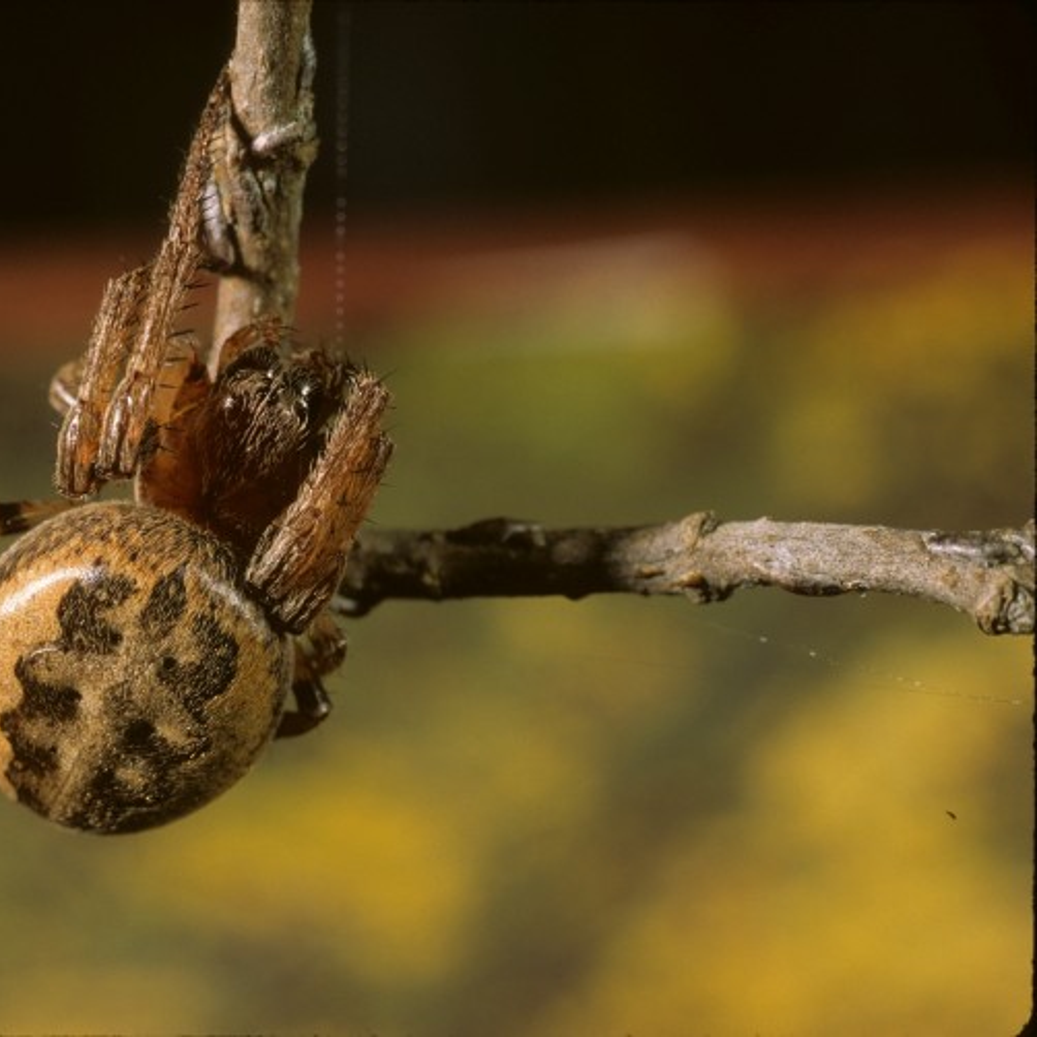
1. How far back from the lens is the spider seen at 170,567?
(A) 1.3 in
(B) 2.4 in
(B) 2.4 in
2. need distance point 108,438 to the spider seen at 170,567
0.2 in
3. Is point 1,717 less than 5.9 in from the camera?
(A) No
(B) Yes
(B) Yes
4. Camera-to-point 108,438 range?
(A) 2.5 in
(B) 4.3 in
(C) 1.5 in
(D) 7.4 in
(A) 2.5 in
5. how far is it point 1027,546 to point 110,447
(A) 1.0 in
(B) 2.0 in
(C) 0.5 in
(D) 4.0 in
(A) 1.0 in
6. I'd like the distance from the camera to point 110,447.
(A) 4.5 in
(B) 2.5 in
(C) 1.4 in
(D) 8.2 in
(B) 2.5 in
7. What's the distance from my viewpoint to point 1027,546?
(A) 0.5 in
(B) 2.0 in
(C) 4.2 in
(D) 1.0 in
(B) 2.0 in
